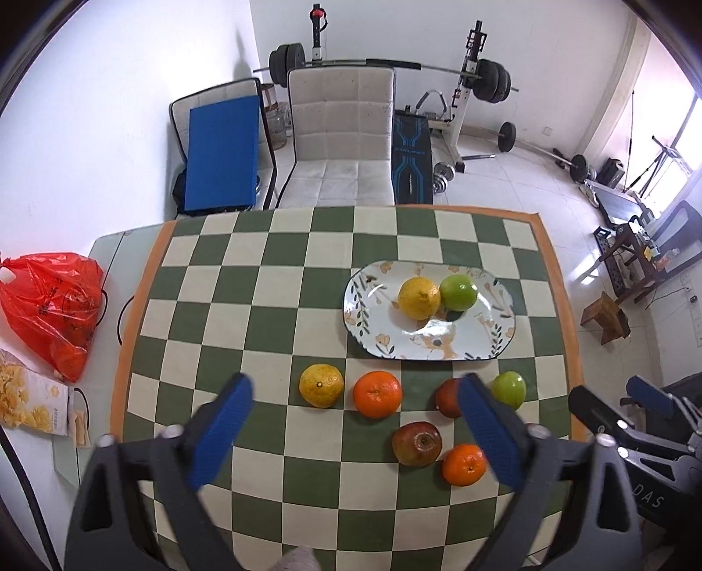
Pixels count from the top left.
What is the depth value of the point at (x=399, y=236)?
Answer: 18.7 inches
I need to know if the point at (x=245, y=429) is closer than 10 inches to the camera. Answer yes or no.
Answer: no
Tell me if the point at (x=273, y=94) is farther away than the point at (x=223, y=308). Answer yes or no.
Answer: yes
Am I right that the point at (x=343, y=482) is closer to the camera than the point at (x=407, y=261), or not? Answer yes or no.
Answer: yes
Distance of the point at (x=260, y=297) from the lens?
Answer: 16.7 inches
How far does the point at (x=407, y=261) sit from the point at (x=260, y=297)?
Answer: 9.7 inches
